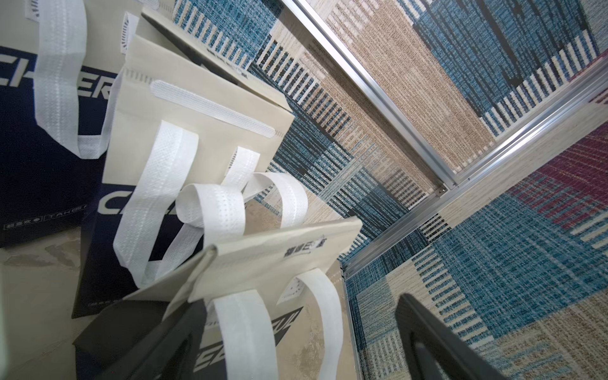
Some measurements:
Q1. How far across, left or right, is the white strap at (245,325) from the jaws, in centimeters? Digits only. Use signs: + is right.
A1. -2.6

